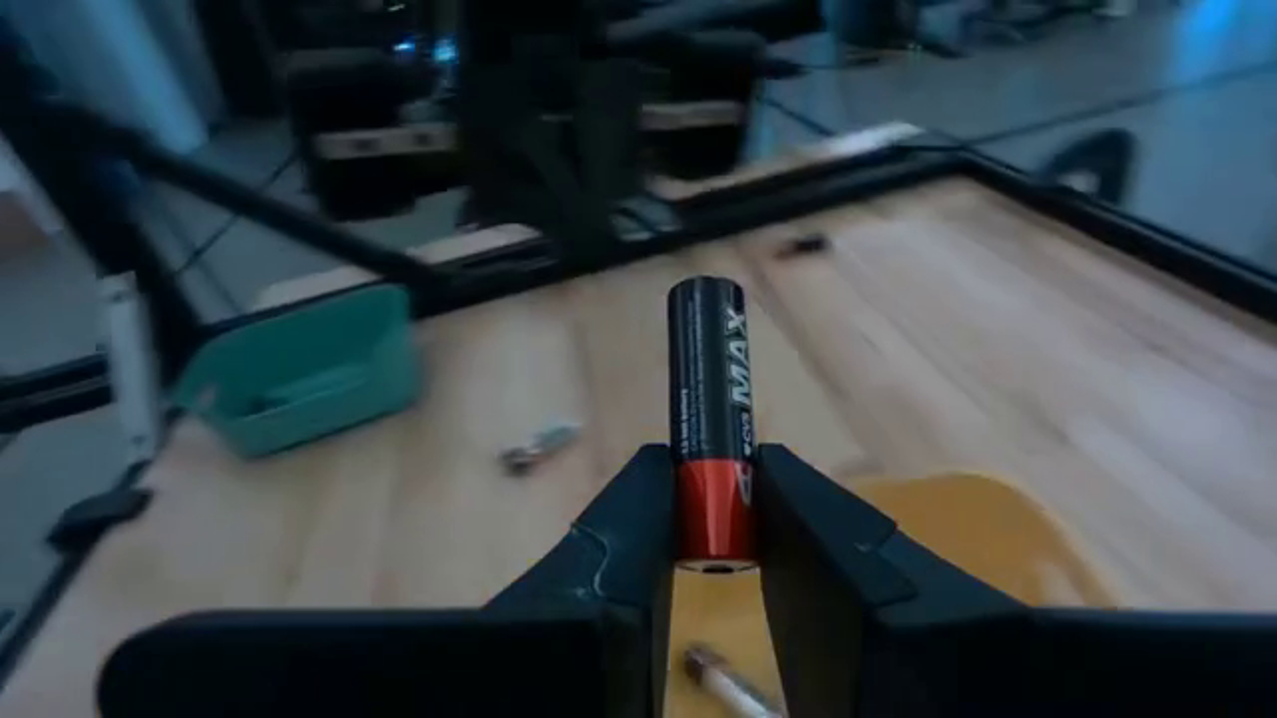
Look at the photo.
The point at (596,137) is 0.197 meters above the table.
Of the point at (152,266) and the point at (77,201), the point at (77,201) is higher.
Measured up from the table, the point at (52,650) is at 0.000 meters.
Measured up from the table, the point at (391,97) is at 0.223 meters.
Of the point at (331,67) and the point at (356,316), the point at (356,316) is lower.
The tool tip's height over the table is 0.183 meters.
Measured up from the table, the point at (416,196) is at 0.184 meters.
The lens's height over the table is 0.263 meters.
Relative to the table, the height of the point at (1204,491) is 0.000 meters.
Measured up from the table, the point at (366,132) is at 0.214 meters.
